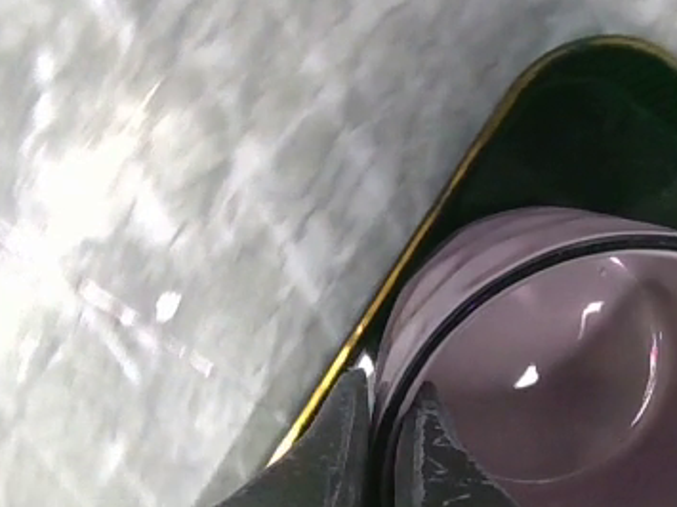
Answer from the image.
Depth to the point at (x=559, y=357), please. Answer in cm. The point at (x=559, y=357) sits about 19.0 cm away.
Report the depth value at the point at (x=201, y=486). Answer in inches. About 8.7 in.
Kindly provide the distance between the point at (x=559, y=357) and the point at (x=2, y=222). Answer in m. Roughly 0.146 m in a straight line.
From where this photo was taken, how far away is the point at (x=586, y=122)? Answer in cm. 19.7 cm.
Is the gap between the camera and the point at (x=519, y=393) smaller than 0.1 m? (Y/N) N
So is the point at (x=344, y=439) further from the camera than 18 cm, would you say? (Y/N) N
